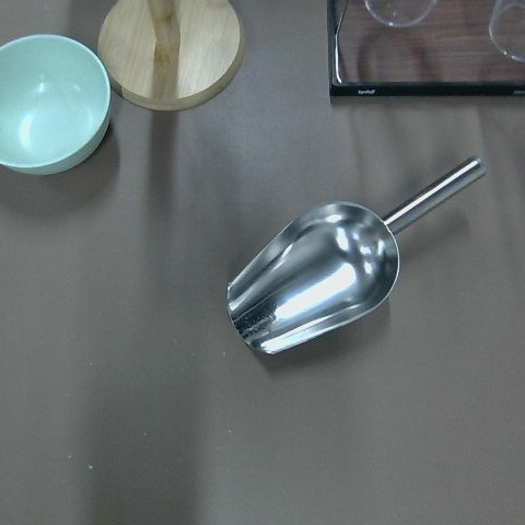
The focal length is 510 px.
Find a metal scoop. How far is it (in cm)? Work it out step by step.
Pixel: (330, 267)
Opposite edges: (338, 202), (386, 297)
Apparent size = sqrt((386 - 338)^2 + (297 - 202)^2) = 106 px
Real size ≈ 8.5 cm
Depth = focal length * real size / apparent size = 510 * 8.5 / 106 = 40.9 cm
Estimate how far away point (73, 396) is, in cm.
42.9
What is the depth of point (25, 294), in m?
0.456
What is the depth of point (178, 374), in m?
0.428
